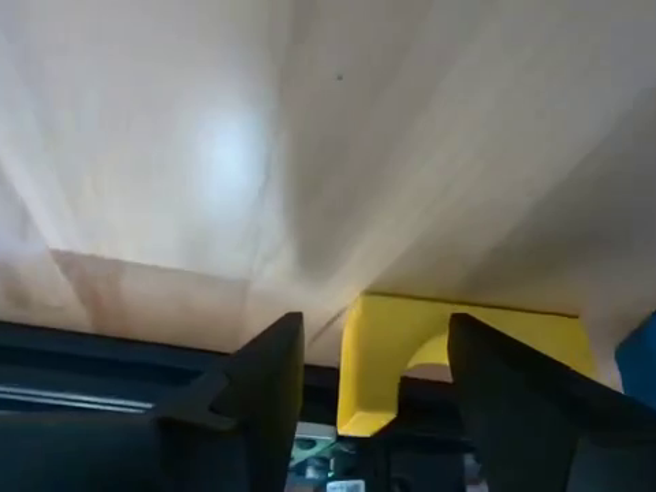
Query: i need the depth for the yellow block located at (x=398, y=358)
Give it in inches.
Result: 4.1 in
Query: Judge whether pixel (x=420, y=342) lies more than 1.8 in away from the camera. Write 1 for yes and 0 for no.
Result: 1
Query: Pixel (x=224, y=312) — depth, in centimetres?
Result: 12.0 cm
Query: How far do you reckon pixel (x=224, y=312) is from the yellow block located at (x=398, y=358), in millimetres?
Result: 48 mm
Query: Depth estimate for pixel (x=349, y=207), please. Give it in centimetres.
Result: 7.7 cm
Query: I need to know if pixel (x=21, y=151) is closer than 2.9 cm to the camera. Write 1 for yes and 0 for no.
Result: 0
